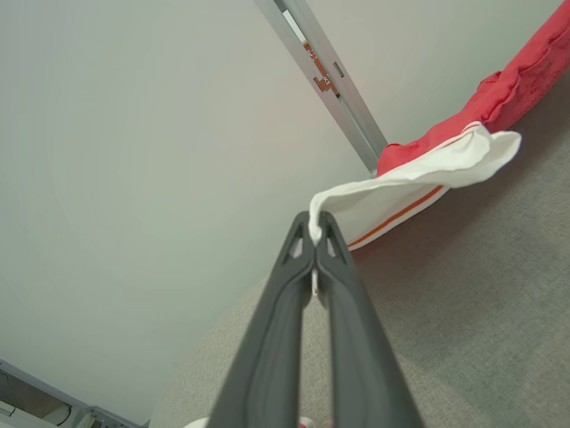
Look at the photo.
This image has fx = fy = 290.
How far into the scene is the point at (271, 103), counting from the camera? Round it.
Close to 62 cm.
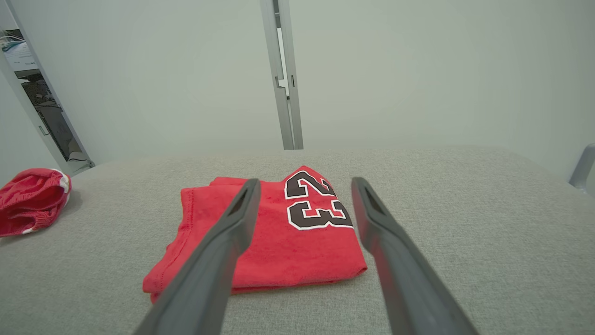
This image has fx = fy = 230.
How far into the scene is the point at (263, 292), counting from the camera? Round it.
Close to 23 cm.
